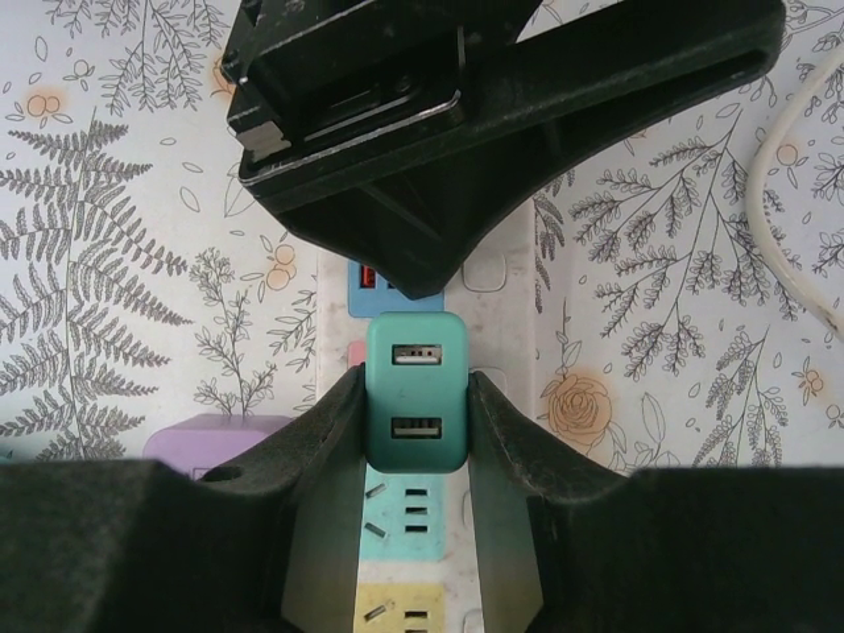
**Question:** Does the teal usb plug near (417,350) measure less than 1.5 inches from side to side? Write 1 for yes and 0 for no.
**Answer:** 1

**Question:** I need to know which of the purple power strip near (201,442) and the teal usb plug near (417,350) is farther from the camera.
**Answer:** purple power strip

**Question:** What's the distance between the teal usb plug near (417,350) and the purple power strip near (201,442), in inches? No need to be exact. Just the number.
**Answer:** 4

